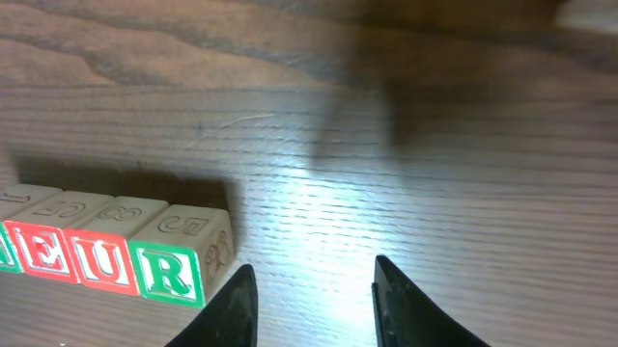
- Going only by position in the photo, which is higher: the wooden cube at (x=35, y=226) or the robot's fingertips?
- the wooden cube at (x=35, y=226)
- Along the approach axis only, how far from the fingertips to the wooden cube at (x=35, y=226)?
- roughly 3.5 cm
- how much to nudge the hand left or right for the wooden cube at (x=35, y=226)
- 11.3 cm left
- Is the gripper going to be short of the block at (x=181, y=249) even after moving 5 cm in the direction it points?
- no
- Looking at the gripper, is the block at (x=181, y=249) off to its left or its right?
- left
